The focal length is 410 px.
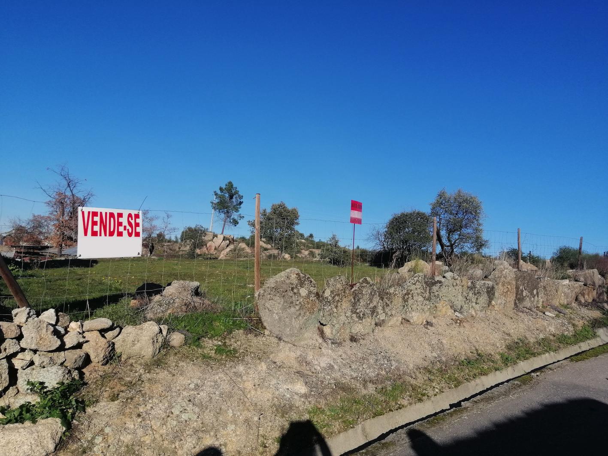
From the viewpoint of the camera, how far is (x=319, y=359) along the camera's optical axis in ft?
21.0

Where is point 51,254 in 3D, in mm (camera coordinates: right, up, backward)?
(-4045, -426, -6484)

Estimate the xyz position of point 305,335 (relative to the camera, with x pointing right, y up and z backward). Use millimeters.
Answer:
(29, -1785, -6742)

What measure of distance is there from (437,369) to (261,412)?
3740 mm

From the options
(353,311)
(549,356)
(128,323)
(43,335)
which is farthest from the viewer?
(549,356)

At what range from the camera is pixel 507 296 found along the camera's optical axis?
11.0m

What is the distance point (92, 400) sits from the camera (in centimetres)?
443

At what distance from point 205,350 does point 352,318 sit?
9.29 feet

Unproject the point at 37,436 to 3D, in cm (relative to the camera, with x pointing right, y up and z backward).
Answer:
(-249, -195, -377)

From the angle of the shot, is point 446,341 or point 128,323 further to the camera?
point 446,341

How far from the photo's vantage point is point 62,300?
24.3ft

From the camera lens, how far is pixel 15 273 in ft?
31.2

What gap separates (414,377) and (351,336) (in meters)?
1.24

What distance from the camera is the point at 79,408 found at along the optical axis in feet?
14.0

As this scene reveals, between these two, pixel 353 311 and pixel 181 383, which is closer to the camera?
pixel 181 383

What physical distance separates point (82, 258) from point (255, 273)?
2687mm

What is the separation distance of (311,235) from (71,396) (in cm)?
563

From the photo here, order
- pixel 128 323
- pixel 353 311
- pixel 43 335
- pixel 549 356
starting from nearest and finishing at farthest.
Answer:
pixel 43 335
pixel 128 323
pixel 353 311
pixel 549 356

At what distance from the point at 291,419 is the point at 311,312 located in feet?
6.66

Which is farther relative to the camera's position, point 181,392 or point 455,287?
point 455,287

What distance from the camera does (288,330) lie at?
6617 mm

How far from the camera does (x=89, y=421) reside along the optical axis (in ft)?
13.7

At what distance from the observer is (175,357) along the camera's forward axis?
5.46 m
